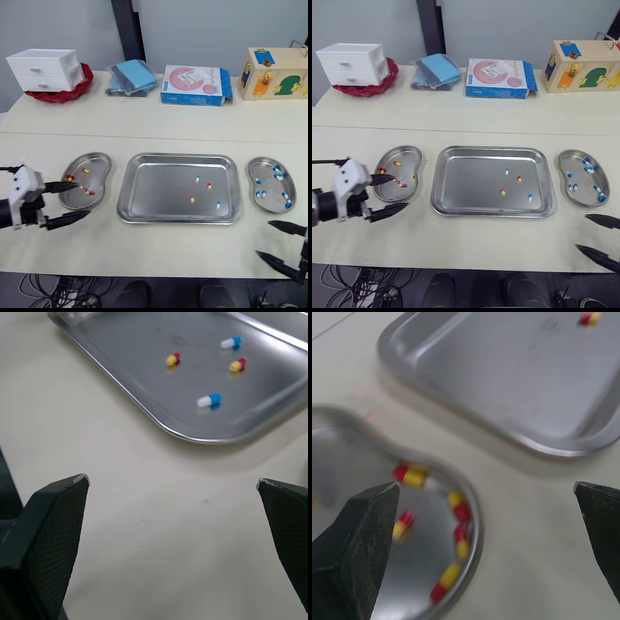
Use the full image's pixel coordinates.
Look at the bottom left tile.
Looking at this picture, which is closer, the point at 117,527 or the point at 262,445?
the point at 117,527

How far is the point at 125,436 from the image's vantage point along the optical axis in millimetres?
197

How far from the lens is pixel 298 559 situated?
0.248ft

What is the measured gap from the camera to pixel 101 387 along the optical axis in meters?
0.237

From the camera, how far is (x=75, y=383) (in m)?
0.244

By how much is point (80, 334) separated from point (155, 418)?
6.51 inches

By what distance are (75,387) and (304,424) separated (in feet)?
0.667

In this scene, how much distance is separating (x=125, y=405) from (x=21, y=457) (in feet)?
0.309

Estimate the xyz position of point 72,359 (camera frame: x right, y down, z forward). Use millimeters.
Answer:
(-89, -115, 271)

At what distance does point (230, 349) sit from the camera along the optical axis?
0.257 meters

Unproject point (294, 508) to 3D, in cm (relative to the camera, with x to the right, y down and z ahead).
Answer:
(4.4, 1.3, 7.7)

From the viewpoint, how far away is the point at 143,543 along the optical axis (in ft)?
0.473

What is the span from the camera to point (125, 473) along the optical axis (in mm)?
176

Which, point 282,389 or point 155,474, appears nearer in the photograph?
point 155,474

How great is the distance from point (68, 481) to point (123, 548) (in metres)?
0.069

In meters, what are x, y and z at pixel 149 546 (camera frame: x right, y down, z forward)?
(-0.003, 0.046, 0.143)

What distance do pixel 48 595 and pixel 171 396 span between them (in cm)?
18.8

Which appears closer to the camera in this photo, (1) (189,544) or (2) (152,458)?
(1) (189,544)

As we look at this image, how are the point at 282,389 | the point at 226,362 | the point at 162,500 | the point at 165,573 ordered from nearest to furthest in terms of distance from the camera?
the point at 165,573 < the point at 162,500 < the point at 282,389 < the point at 226,362

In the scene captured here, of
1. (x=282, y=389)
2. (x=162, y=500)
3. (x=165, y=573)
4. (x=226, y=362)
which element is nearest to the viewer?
(x=165, y=573)

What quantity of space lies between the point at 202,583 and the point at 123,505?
0.221ft

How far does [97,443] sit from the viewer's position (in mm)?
195

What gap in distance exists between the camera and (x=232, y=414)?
20.0 cm
